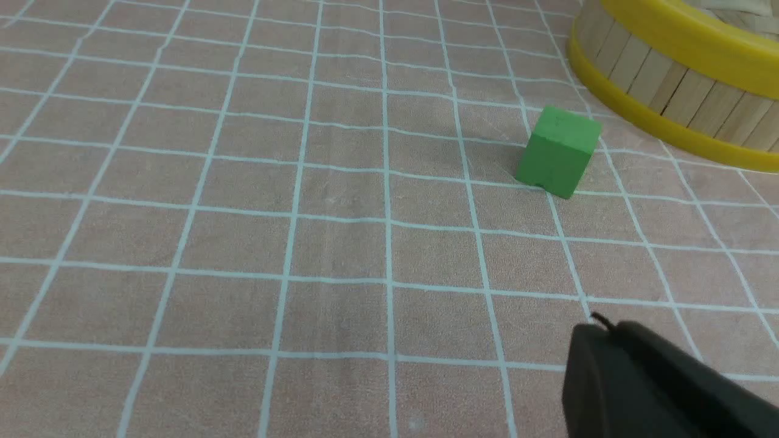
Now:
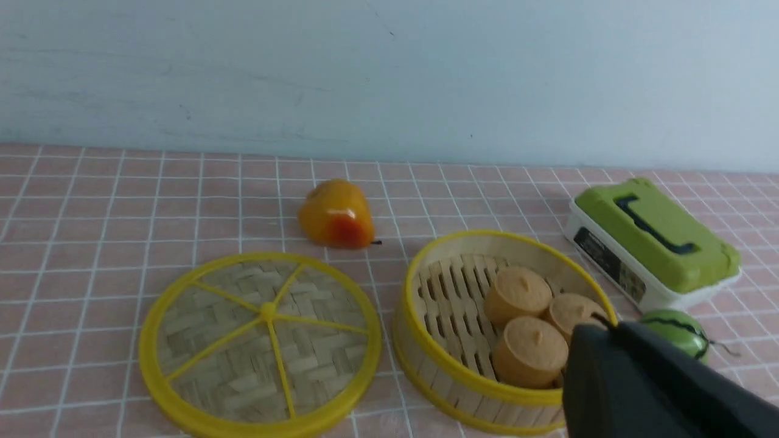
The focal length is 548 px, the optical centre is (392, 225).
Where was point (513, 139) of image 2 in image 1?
out of view
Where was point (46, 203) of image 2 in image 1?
out of view
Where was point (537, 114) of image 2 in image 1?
out of view
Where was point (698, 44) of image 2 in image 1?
out of view
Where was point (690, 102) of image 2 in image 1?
out of view
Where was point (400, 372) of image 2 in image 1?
[579, 88]
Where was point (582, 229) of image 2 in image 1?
out of view
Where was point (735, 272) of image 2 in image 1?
out of view
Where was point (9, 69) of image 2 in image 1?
out of view
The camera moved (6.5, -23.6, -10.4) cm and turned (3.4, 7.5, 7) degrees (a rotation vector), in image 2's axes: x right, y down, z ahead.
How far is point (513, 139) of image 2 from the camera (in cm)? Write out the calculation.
Same point in image 1: out of view, so can't triangulate
Depth ≈ 84.8 cm
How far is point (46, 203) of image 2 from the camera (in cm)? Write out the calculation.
Same point in image 1: out of view, so can't triangulate
Depth ≈ 62.9 cm
